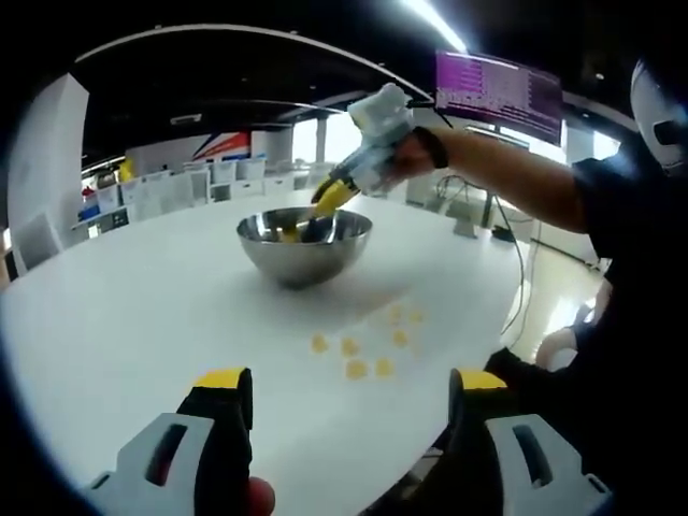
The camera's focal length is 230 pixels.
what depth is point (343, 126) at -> 5.217 m
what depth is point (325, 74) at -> 3.196 m
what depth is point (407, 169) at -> 0.299 m
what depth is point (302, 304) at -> 0.287 m
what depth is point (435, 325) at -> 0.260 m
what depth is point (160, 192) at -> 1.170 m
